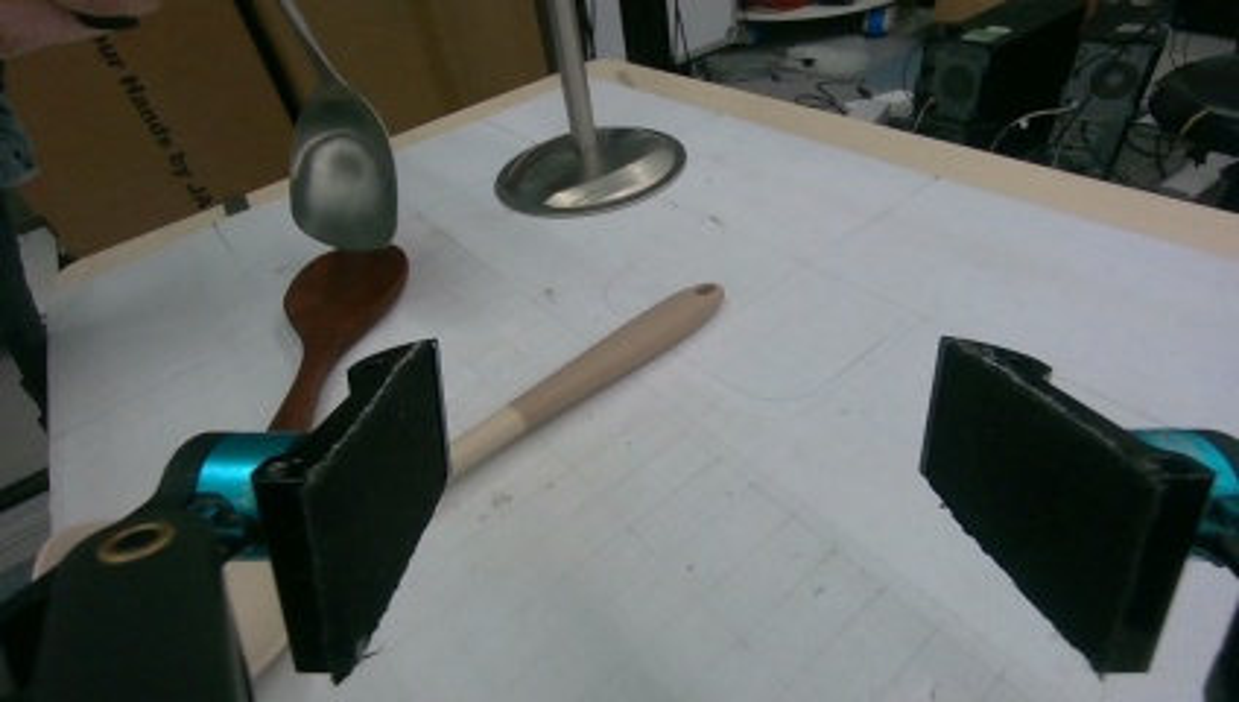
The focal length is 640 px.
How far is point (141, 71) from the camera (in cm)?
148.0
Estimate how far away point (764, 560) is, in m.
0.23
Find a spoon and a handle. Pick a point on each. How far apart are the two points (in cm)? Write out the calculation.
Spoon: at (343, 179), depth ≈ 31.3 cm
Handle: at (664, 326), depth ≈ 31.0 cm
Gap in the image plane ≈ 17.4 cm
Depth gap = 31.3 − 31.0 = 0.3 cm
Total distance = √(gap in the image plane² + depth gap²) = √(17.4² + 0.3²) = 17.4 cm
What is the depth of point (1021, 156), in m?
1.54
